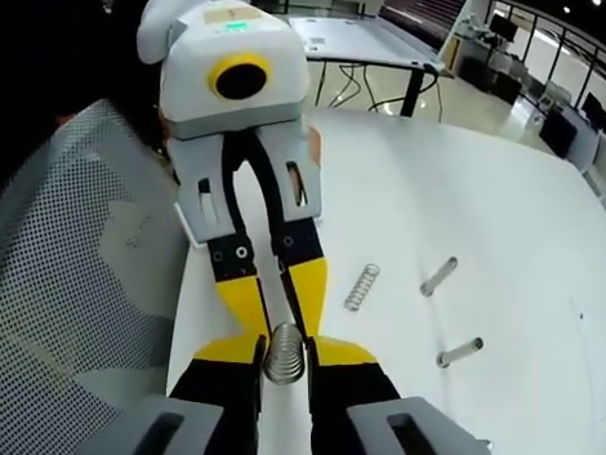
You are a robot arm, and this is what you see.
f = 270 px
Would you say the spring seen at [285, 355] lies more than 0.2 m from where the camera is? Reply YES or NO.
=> NO
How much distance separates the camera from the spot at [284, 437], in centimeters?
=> The camera sees the spot at [284, 437] at a depth of 17.3 cm.
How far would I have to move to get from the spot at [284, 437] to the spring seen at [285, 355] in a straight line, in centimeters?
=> Measured point to point, the spot at [284, 437] and the spring seen at [285, 355] are 13.2 cm apart.
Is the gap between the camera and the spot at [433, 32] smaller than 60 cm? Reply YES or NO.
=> YES
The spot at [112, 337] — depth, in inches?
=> The camera is separated from the spot at [112, 337] by 6.9 in.
